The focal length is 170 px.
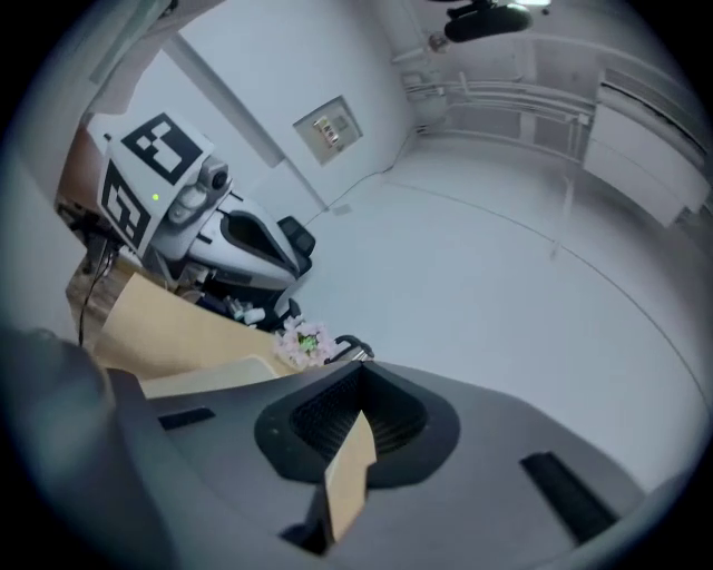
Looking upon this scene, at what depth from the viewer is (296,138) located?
109.7 cm

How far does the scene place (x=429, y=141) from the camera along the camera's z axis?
1510mm

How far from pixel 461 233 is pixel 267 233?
1.112 meters

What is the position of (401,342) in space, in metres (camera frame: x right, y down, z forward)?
(0.226, 0.322, 0.838)

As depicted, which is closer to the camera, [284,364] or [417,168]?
[284,364]

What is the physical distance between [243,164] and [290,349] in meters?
1.469

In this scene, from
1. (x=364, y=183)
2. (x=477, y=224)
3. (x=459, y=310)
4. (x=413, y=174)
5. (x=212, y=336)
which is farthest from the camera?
(x=364, y=183)

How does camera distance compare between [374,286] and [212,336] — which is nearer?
[212,336]

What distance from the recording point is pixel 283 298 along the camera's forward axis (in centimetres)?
138.0

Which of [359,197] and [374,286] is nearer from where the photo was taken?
[374,286]

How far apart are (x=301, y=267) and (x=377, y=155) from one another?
4.598ft

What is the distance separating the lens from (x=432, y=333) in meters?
0.784

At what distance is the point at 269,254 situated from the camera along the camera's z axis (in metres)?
0.155

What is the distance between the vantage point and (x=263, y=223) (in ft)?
0.485

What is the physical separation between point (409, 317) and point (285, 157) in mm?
1541

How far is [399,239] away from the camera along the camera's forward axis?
115.6cm

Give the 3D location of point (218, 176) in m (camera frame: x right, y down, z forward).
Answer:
(-0.116, -0.087, 0.102)

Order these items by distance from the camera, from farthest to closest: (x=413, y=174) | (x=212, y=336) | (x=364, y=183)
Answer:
1. (x=364, y=183)
2. (x=413, y=174)
3. (x=212, y=336)

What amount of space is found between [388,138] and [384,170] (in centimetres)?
35.6

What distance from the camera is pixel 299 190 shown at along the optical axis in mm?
1385

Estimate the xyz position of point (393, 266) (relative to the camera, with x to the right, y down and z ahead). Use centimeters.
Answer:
(22.9, -9.2, 107.4)

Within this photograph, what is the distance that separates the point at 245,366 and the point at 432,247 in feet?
3.515

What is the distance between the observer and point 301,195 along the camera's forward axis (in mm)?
1416
